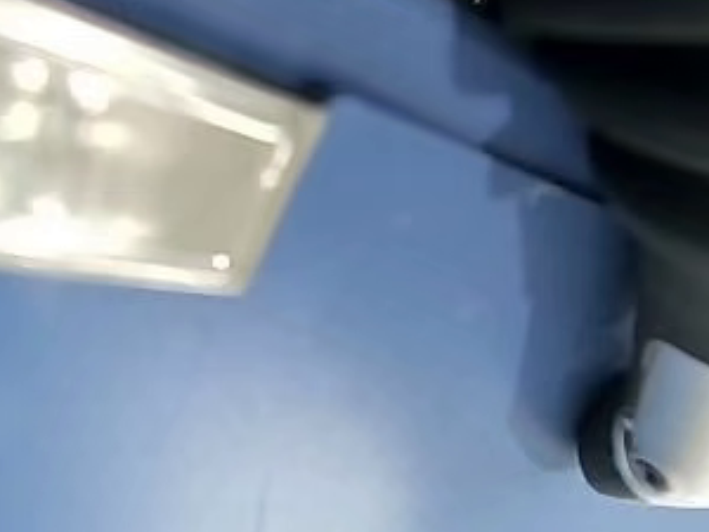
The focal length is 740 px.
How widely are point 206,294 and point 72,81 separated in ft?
0.073

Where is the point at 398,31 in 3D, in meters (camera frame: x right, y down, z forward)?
(0.004, -0.020, 0.070)

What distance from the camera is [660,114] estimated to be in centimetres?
6.8

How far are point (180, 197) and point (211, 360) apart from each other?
19 mm

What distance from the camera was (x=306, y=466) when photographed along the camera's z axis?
0.091m

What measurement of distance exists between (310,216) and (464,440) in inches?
1.73

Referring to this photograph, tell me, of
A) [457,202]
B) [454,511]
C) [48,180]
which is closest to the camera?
[48,180]

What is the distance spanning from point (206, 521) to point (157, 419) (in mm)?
18

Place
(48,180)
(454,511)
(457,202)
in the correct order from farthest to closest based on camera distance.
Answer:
(454,511), (457,202), (48,180)

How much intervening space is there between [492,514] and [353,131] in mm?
68

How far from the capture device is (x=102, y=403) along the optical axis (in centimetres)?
7.4

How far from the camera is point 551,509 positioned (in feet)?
0.388

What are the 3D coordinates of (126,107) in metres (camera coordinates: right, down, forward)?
(-0.018, -0.012, 0.062)

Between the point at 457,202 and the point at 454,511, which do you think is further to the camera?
the point at 454,511

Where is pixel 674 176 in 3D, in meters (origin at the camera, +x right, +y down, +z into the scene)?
(0.030, -0.008, 0.072)

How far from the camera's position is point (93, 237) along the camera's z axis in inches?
2.59

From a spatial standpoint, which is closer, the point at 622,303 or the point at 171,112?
the point at 171,112

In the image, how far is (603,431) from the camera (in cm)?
10.4

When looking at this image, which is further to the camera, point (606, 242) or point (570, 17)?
point (606, 242)

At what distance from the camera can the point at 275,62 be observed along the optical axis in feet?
0.219

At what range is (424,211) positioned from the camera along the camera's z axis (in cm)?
8.1

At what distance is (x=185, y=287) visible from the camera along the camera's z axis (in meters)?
0.072
